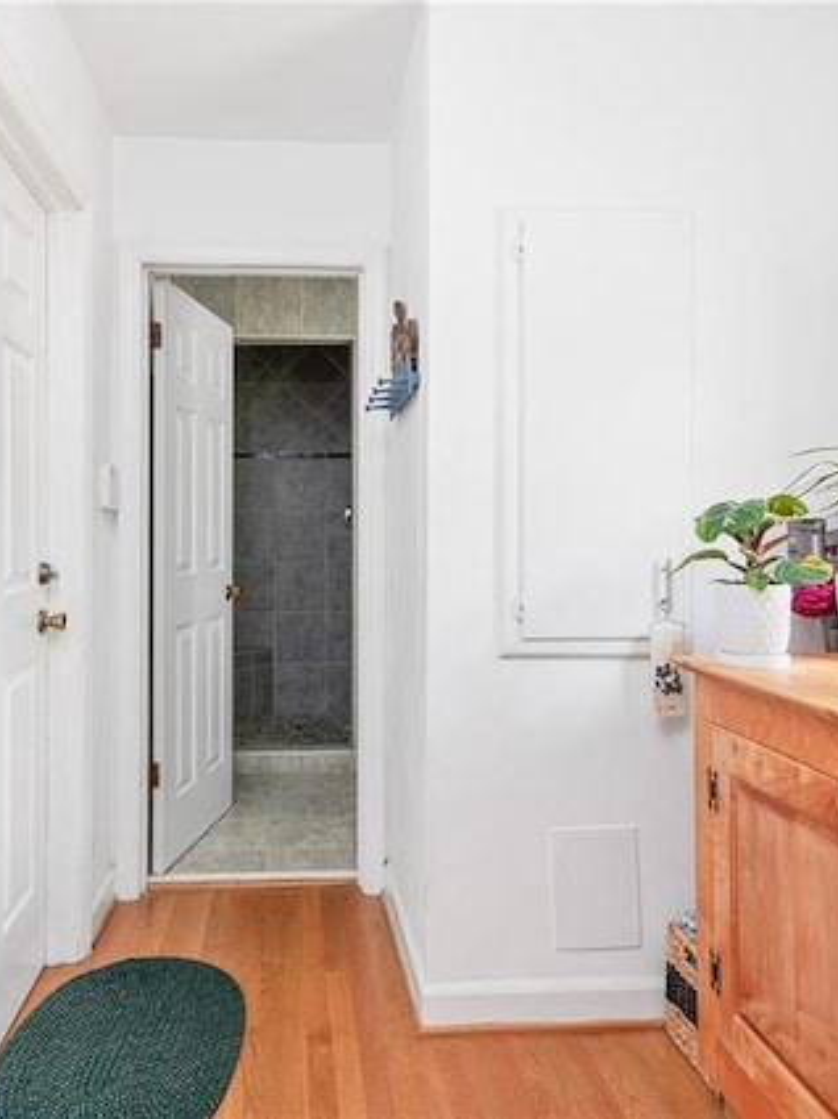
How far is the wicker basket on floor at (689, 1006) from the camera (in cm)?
182.2
